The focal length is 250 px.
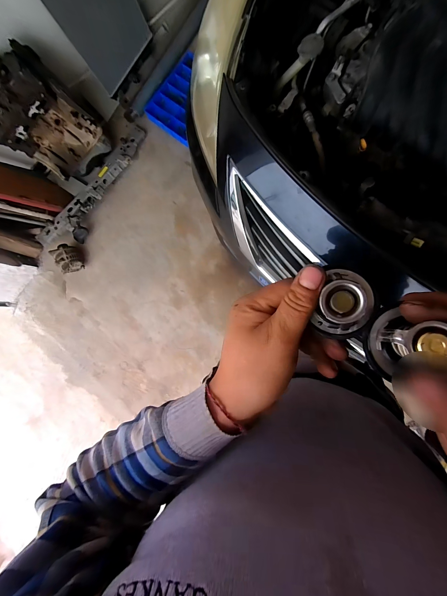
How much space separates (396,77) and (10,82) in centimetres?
141.8

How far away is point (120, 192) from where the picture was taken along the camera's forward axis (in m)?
1.50

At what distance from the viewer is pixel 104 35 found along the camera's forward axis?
1.27 metres

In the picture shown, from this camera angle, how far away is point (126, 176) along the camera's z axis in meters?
1.50

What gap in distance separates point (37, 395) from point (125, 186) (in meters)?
1.41

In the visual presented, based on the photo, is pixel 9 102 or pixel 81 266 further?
pixel 81 266

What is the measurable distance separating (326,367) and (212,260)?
1.23 m

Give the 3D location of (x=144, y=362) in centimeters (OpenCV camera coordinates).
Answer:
(-44.7, 36.2, 140.6)

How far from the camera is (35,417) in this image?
1564mm

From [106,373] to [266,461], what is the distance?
1.45 metres

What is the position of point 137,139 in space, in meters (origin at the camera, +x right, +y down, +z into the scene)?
(-0.514, -0.944, 1.481)

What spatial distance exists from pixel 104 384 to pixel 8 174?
125.1 centimetres

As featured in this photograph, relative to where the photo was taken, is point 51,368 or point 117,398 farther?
point 51,368

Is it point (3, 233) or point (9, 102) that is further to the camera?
point (3, 233)

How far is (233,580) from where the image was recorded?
140 mm

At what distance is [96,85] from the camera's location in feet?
4.51

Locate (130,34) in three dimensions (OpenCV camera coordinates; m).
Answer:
(-0.496, -1.411, 1.329)

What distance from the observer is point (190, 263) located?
1.42 metres

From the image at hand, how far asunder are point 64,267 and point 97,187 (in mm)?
496

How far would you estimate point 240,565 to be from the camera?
14.5cm

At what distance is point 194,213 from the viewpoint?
1.44 m

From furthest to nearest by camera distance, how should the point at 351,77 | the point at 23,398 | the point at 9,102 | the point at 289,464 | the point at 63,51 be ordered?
the point at 23,398 > the point at 63,51 > the point at 9,102 > the point at 351,77 > the point at 289,464

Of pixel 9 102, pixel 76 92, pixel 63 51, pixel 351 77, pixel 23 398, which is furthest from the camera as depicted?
pixel 23 398
